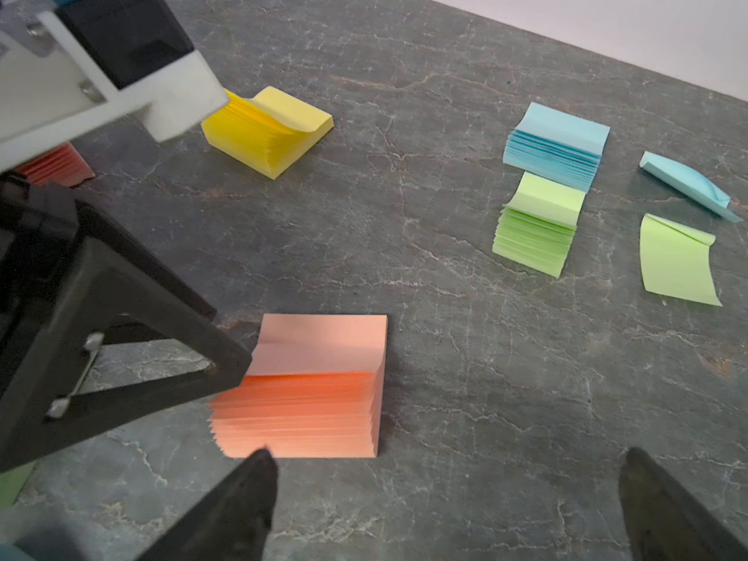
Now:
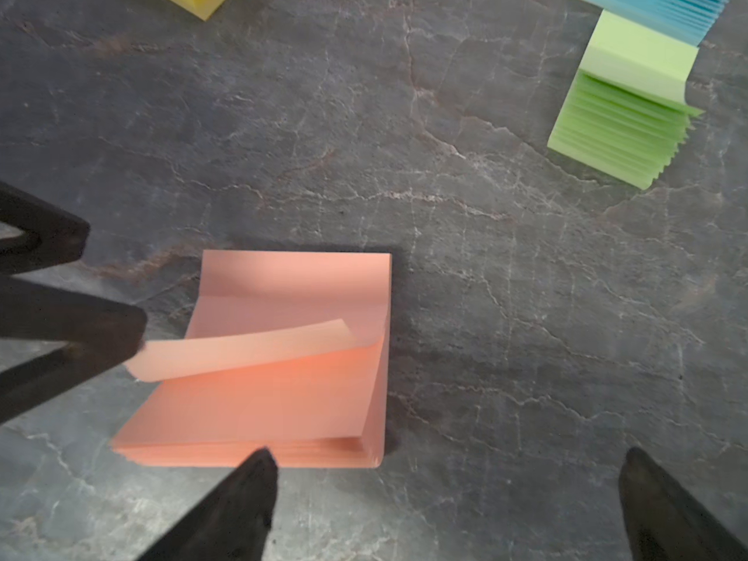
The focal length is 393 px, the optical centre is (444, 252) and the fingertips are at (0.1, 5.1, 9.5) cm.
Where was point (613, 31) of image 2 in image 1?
[530, 183]
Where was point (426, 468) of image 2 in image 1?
[407, 466]
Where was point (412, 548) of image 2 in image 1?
[395, 525]
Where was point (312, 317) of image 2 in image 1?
[332, 358]
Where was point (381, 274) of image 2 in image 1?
[380, 327]
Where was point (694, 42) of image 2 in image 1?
[583, 189]
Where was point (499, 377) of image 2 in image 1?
[460, 401]
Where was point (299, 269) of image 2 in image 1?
[325, 325]
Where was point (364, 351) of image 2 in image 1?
[367, 374]
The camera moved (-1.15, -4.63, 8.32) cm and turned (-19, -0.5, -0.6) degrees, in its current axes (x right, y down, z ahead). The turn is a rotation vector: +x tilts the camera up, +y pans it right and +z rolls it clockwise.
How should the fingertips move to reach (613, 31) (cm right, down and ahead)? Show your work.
Match in image 1: (530, 183)
Lens distortion: small
Corrected for the turn = (530, 183) rotated by (19, 0.5, 0.6) degrees = (546, 35)
Parallax in x = 546 - 613 = -67 px
Pixels from centre = 546 - 444 = 102 px
Depth = (focal length × move right - pixels from centre × move ahead) / parallax = (393 × (-1.15) - 102 × 8.32) / (-67) = (-451.95 - 848.64) / (-67) = -1300.59 / (-67) = 19.4 cm
Right of the camera ≈ 8.3 cm
Down from the camera ≈ -10.2 cm
From the fingertips = (right, down, depth) - fingertips = (8.3, -10.2, 19.4) - (0.1, 5.1, 9.5) = (8.2, -15.3, 9.9) cm
Between the fingers? no
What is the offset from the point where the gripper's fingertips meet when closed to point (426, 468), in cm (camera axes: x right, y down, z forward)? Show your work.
Match in image 1: (407, 466)
Lens distortion: small
Corrected for the turn = (407, 466) rotated by (19, 0.5, 0.6) degrees = (413, 318)
Parallax in y = 318 - 468 = -150 px
Pixels from centre = 318 - 252 = 66 px
Depth = (focal length × move down - pixels from centre × move ahead) / parallax = (393 × (-4.63) - 66 × 8.32) / (-150) = (-1819.59 - 549.12) / (-150) = -2368.71 / (-150) = 15.8 cm
Right of the camera ≈ -0.7 cm
Down from the camera ≈ 8.1 cm
From the fingertips = (right, down, depth) - fingertips = (-0.7, 8.1, 15.8) - (0.1, 5.1, 9.5) = (-0.8, 3.0, 6.3) cm
Between the fingers? no
